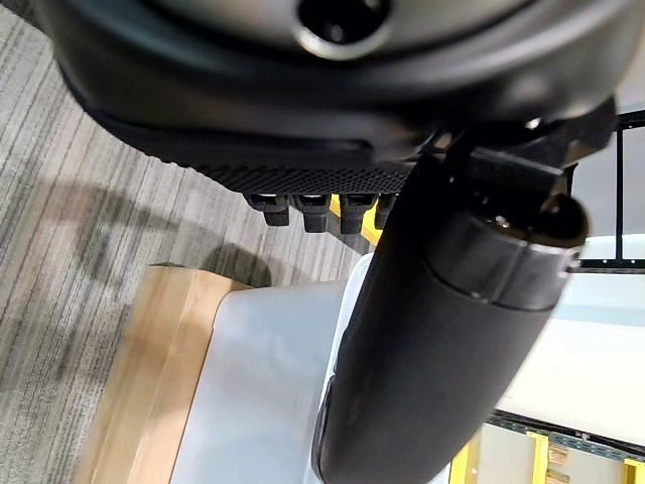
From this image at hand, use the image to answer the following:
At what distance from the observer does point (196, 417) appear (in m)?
0.462

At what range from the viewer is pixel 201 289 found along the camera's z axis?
19.25 inches

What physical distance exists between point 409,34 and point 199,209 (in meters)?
0.678

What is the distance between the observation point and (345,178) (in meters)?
0.088

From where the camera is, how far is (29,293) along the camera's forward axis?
44.7 centimetres

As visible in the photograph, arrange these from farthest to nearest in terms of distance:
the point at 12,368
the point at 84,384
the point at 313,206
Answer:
the point at 84,384, the point at 12,368, the point at 313,206

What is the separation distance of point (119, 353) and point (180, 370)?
160 mm

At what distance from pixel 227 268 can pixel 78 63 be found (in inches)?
27.30

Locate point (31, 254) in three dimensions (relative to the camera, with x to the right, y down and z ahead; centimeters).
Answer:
(-45.1, 0.0, 44.7)

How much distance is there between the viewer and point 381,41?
0.042 m

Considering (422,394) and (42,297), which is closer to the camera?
(422,394)

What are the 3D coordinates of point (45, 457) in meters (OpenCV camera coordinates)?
(-0.453, 0.314, 0.464)

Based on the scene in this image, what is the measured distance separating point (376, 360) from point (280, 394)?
334mm

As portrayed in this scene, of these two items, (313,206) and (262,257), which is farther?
(262,257)

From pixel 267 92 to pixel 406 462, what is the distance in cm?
8.7

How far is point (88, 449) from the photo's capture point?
497 millimetres

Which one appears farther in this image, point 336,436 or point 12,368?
point 12,368

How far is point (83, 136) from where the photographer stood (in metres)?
0.487

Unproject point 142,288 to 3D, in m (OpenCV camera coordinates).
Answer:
(-0.360, 0.063, 0.565)

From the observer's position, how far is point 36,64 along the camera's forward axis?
17.14 inches

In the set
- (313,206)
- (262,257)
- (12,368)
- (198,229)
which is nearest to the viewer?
(313,206)

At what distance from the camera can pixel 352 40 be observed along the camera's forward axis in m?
0.043

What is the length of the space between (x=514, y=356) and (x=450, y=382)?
1.4 centimetres
